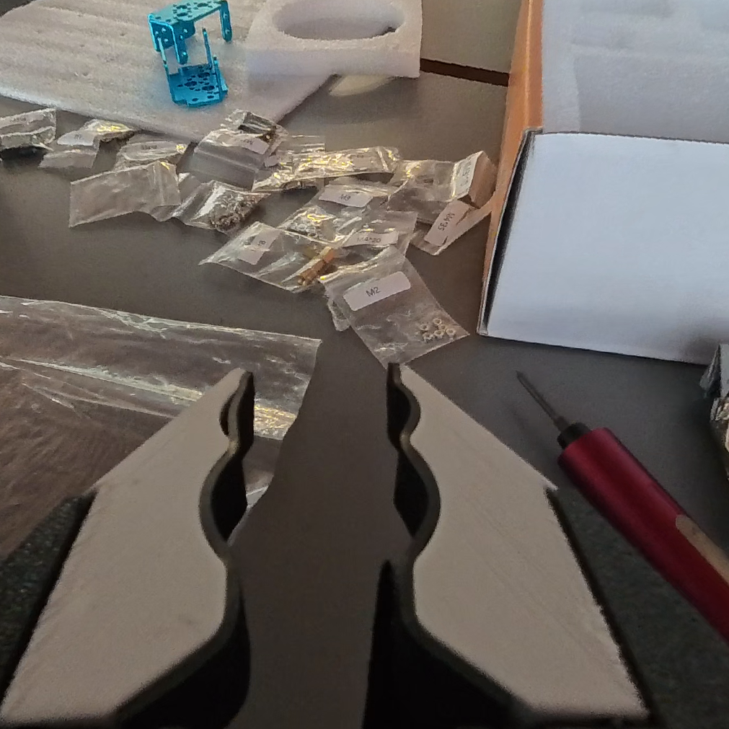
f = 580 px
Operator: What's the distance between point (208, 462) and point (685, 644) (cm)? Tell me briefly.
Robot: Taking depth into account, point (208, 462) and point (685, 644) are 7.3 centimetres apart.
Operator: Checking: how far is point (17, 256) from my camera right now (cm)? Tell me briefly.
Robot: The estimated depth of point (17, 256) from the camera is 29.2 centimetres.
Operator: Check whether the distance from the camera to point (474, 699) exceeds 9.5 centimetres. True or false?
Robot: False.
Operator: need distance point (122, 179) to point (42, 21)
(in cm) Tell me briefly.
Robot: Taking depth into account, point (122, 179) and point (42, 21) are 27.8 centimetres apart.
